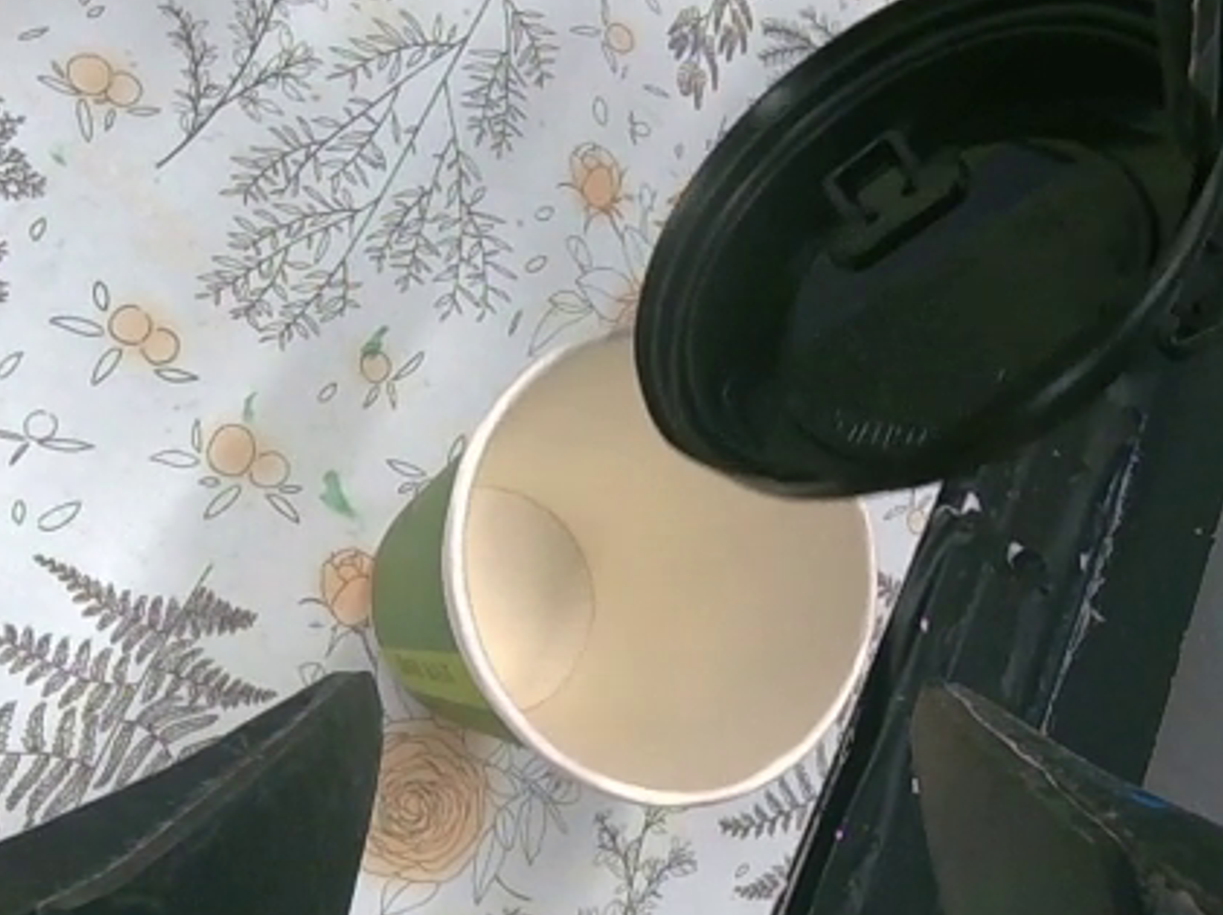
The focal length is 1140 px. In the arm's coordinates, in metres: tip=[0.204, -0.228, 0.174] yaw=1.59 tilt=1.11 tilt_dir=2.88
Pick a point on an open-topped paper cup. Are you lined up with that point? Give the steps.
Open-topped paper cup: pixel (585, 599)
Where the gripper would land if lowered straight down: (506, 716)
Gap right in the picture ≈ 0.064 m
Gap up in the picture ≈ 0.036 m
Picture right, in the arm's axes = (cos(yaw), sin(yaw)) = (cos(1.59), sin(1.59)) = (-0.019, 1.000)
Picture up, in the arm's axes = (-sin(yaw), cos(yaw)) = (-1.000, -0.019)
Move = gap right * picture right + gap up * picture up = 0.064 * (-0.019, 1.000) + 0.036 * (-1.000, -0.019) = (-0.037, 0.063) m
Target = tip + move = (0.204, -0.228) + (-0.037, 0.063) = (0.167, -0.165) m
Length of the move = sqrt((-0.037)^2 + 0.063^2) = 0.073 m
Lined up (within 0.02 m)? 0.073 >= 0.02, so no
